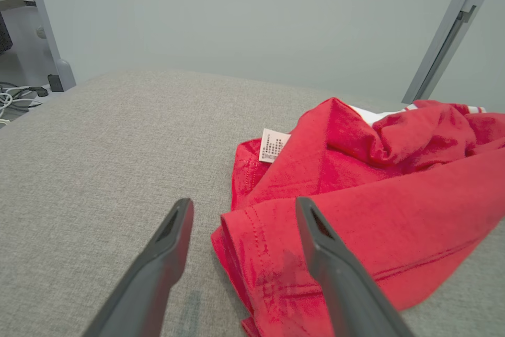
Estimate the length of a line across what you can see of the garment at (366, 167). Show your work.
Real size ≈ 15.0 cm
Edge pixels: (335, 98), (426, 297)
Size in pixels = √((426 - 335)² + (297 - 98)²) = 219 px
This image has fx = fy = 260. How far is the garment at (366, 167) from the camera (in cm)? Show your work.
Distance = focal length · real size / size in pixels = 260 · 15.0 / 219 = 17.8 cm
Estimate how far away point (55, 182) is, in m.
0.195
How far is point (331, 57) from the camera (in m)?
0.621
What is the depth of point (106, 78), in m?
0.375
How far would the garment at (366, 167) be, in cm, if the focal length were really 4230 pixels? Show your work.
Distance = focal length · real size / size in pixels = 4230 · 15.0 / 219 = 289.7 cm
